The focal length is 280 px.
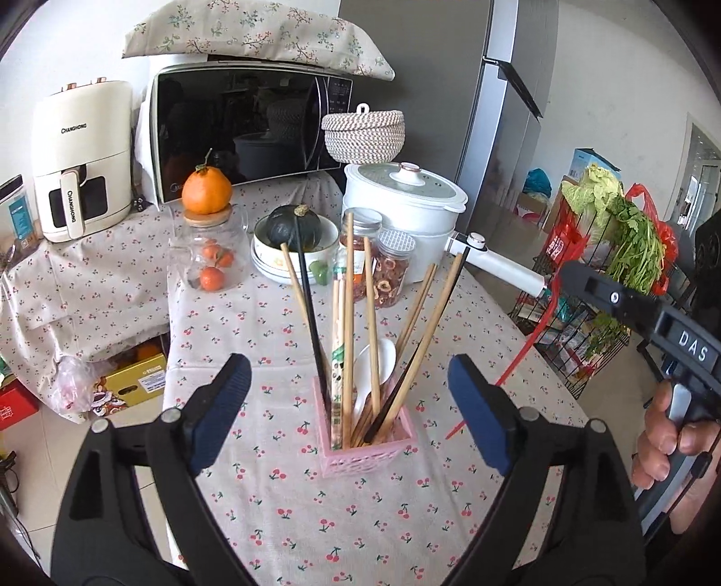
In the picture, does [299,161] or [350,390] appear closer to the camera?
[350,390]

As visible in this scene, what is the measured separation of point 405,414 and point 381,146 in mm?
448

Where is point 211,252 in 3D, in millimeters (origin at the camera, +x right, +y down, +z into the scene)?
(-219, -50, 406)

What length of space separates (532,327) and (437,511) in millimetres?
529

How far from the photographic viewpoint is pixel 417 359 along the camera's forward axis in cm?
20.0

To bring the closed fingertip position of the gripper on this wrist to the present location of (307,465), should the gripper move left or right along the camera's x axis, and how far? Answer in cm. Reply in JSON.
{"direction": "left", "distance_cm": 4.3}

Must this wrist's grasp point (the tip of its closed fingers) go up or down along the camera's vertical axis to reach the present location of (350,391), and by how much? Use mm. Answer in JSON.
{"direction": "down", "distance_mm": 53}

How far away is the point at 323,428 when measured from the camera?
19.4cm

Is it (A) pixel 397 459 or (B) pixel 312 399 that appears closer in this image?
(A) pixel 397 459

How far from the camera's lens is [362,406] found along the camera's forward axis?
226mm

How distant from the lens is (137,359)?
493 millimetres

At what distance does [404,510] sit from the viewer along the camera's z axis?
0.695 feet

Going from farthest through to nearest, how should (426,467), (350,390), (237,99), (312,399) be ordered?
(237,99), (312,399), (426,467), (350,390)

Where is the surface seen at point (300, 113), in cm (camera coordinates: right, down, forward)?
(-10.2, -36.8, 51.3)

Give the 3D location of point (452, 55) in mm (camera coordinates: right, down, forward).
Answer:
(266, -580, 489)

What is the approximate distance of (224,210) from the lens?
1.288 feet

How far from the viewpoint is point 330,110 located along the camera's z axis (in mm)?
547

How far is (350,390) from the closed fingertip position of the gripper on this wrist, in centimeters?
9.9

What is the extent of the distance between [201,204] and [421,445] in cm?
43.6

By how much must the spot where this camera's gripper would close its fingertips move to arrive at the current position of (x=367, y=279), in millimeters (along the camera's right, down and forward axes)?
(15, -38, 74)

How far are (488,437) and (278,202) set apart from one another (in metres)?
0.665

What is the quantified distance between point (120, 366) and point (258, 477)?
1.574ft

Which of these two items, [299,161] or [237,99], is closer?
[237,99]

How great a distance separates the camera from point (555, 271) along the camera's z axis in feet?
1.544

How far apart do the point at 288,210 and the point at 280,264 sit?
0.324 feet

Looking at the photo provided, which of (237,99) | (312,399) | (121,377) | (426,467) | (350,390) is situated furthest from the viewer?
(121,377)

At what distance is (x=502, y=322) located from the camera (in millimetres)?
473
